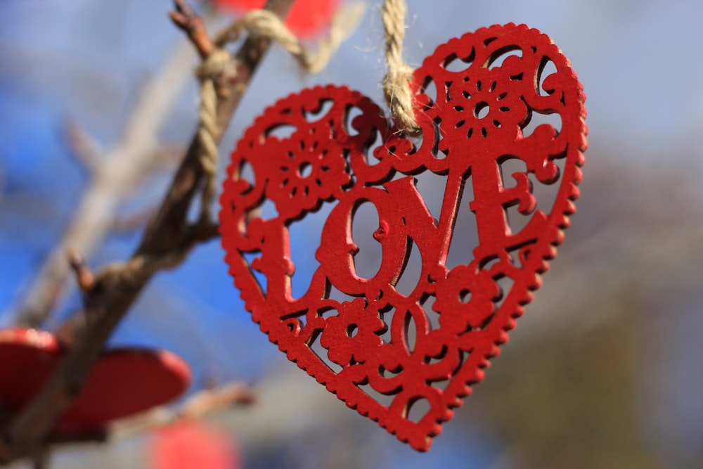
Q1. Measure the bare twig at (81, 271) to the red heart ornament at (350, 178), straight line. Measure in centimeters.
A1. 7.0 centimeters

Q2. How far back from the lens is the red heart ornament at (350, 178)? Measure in centimeters.
A2. 21.8 centimeters

Q3. Depth ordering question: the bare twig at (81, 271) in front of the spot at (495, 308) relative to the camera?
A3. no

